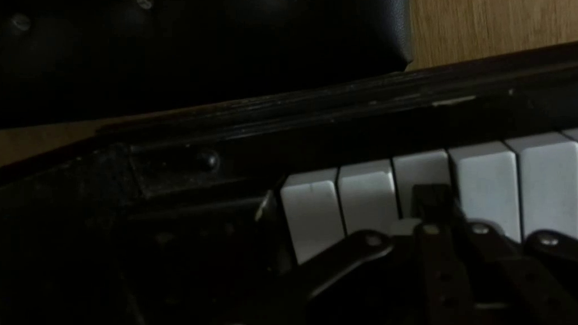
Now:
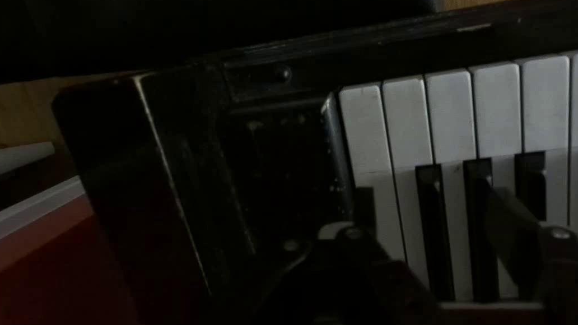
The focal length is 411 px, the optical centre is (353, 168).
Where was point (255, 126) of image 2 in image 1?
[166, 240]
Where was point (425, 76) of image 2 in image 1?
[394, 164]
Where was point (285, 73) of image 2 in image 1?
[211, 159]
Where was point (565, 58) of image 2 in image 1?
[574, 144]
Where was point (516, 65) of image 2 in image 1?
[511, 153]
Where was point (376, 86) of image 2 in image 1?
[329, 181]
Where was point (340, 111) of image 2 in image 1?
[283, 214]
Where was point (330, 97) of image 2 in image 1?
[268, 197]
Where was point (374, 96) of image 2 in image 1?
[328, 194]
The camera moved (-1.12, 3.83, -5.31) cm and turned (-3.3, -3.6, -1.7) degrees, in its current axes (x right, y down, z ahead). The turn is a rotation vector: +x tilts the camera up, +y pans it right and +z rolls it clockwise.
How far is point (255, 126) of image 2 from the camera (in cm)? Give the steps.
Match in image 1: (166, 240)
Lens distortion: small
Corrected for the turn = (166, 240) rotated by (3.3, 3.6, 1.7) degrees = (196, 209)
Disparity in y = 209 - 126 = 83 px
Pixels from centre = 209 - 168 = 41 px
Depth = (focal length * move down - pixels from centre * move ahead) / disparity = (411 * 3.83 - 41 * (-5.31)) / 83 = (1574.13 - (-217.71)) / 83 = 1791.84 / 83 = 21.6 cm
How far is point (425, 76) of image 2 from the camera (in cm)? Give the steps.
Match in image 1: (394, 164)
Lens distortion: small
Corrected for the turn = (394, 164) rotated by (3.3, 3.6, 1.7) degrees = (421, 142)
Disparity in y = 142 - 76 = 66 px
Pixels from centre = 142 - 168 = -26 px
Depth = (focal length * move down - pixels from centre * move ahead) / disparity = (411 * 3.83 - (-26) * (-5.31)) / 66 = (1574.13 - 138.06) / 66 = 1436.07 / 66 = 21.8 cm
